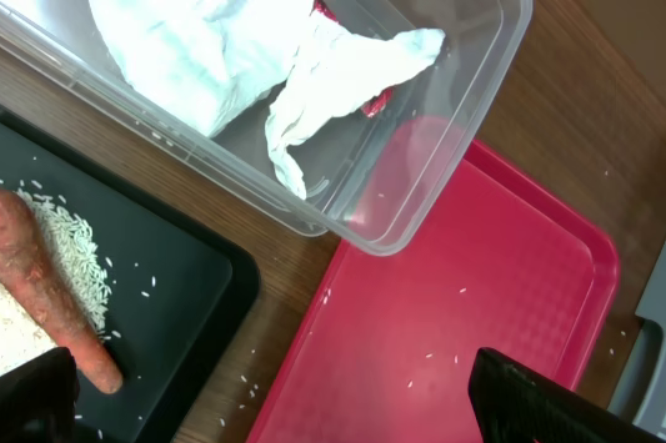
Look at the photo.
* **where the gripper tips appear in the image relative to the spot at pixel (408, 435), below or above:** above
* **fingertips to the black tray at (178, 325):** 8 in
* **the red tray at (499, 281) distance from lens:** 15 in
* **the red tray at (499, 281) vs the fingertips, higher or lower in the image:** higher
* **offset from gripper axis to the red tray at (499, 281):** 8 in to the right and 5 in down
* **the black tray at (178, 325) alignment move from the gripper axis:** 3 in to the left and 5 in down
